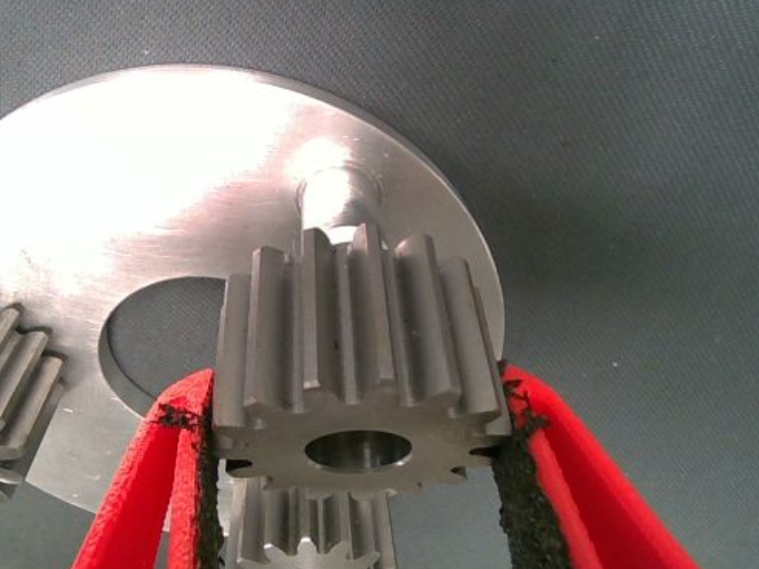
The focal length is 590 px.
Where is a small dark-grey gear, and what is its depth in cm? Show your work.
Position in the image: (360, 386)
Endpoints: (217, 373), (489, 349)
Apparent size = sqrt((489 - 217)^2 + (373 - 349)^2) = 273 px
True size ≈ 3.7 cm
Depth = focal length * true size / apparent size = 590 * 3.7 / 273 = 8.0 cm
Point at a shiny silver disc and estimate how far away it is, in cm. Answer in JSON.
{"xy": [127, 181], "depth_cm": 11.7}
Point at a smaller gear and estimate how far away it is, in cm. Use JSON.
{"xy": [298, 548], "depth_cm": 12.9}
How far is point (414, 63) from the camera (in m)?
0.11
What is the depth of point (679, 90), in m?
0.12
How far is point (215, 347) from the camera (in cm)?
14.3
